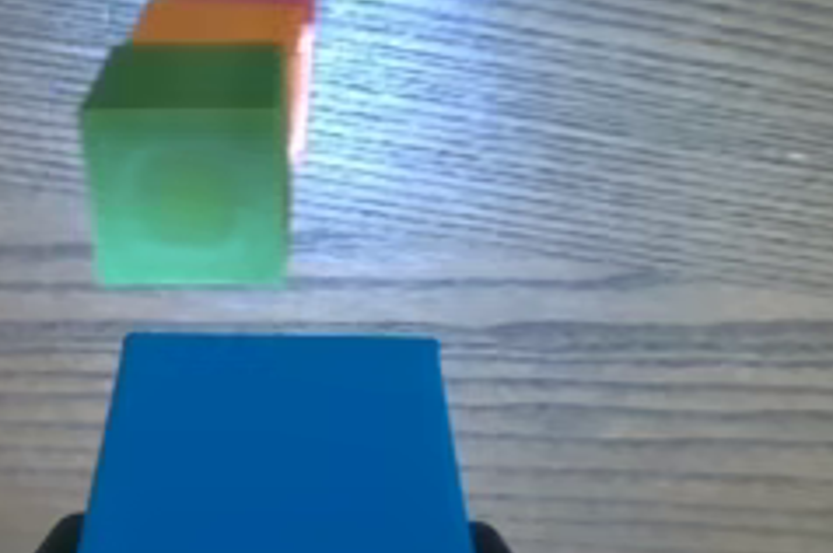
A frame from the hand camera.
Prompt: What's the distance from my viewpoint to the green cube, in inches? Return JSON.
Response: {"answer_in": 5.8}

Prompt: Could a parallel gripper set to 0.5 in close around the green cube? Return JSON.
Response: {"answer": false}

